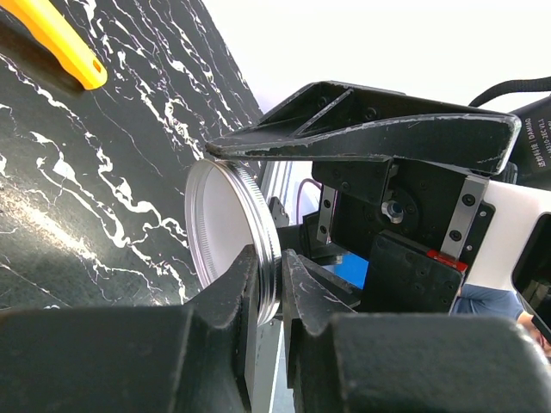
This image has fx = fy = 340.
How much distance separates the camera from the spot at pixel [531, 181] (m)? 0.191m.
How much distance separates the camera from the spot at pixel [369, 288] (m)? 0.207m.
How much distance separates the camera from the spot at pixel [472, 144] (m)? 0.133m.
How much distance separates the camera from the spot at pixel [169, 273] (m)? 0.367m.
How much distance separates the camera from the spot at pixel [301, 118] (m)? 0.176m.
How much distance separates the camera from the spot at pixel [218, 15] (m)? 0.592m.
